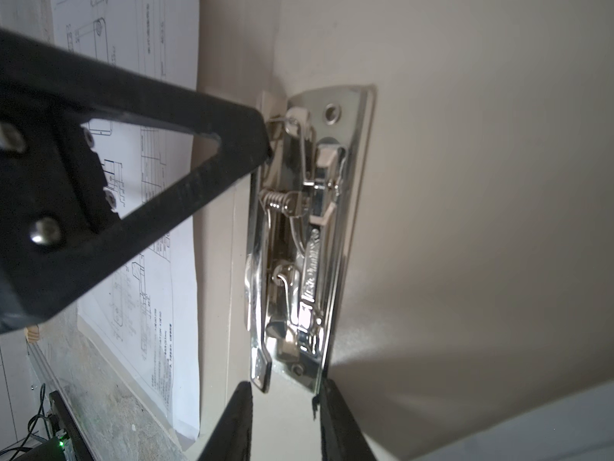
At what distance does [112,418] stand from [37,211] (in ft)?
1.026

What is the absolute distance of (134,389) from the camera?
0.207 meters

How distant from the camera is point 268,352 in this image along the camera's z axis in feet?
0.338

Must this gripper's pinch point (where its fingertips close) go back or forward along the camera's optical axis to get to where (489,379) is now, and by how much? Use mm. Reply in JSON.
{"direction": "back", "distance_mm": 20}

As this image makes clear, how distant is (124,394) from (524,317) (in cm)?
30.3

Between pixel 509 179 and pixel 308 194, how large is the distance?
53 mm

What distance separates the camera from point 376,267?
84mm

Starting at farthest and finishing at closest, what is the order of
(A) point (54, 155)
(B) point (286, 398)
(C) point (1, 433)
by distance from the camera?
(C) point (1, 433)
(B) point (286, 398)
(A) point (54, 155)

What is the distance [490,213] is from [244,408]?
8.3cm

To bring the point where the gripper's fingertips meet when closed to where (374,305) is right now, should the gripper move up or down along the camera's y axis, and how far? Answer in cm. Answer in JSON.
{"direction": "up", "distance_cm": 3.2}

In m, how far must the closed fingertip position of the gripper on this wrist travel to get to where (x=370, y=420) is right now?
0.032

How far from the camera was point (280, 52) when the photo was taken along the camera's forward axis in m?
0.092

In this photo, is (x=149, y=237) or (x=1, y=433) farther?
(x=1, y=433)

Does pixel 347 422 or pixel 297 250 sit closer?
pixel 347 422

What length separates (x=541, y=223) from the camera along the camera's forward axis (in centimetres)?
6.2

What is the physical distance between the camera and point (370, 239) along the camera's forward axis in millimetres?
83

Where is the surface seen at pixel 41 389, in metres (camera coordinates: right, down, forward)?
(-0.516, 0.288, 0.446)

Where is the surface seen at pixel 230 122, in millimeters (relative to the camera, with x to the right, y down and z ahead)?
(-25, -32, 82)

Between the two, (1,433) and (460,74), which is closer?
(460,74)

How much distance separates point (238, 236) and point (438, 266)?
0.081 meters

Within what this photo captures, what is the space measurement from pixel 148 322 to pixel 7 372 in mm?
668

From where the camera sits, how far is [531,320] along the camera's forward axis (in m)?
0.066

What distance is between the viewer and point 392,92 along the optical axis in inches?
2.92

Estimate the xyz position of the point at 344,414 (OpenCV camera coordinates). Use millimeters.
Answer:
(10, 49, 72)

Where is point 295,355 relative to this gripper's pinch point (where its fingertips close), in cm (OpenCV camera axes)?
(0.3, -0.7, 1.1)

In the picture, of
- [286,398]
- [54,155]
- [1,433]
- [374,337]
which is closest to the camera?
[54,155]

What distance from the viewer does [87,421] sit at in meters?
0.315
